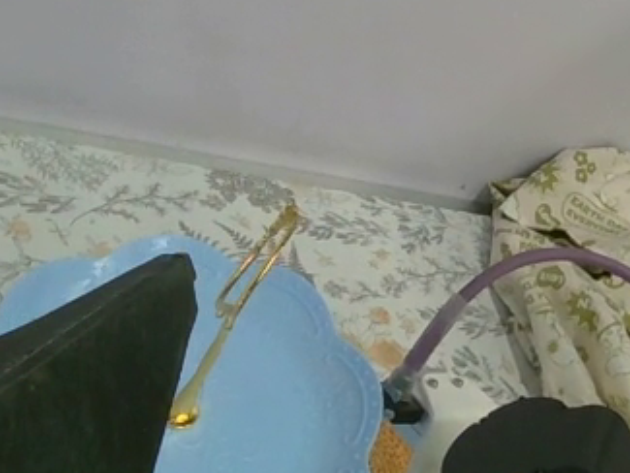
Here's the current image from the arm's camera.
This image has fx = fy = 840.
How far is the surface at [192, 86] from me, looking through this camera in metres? Number only. 0.700
depth from camera for the surface at [26, 150]
In metres, please. Number only. 0.665
Work out how far the surface at [629, 307] is from the camera's viewpoint. In metres, please. Number only. 0.794
distance camera the surface at [429, 402]
In metres, please. Number only. 0.402
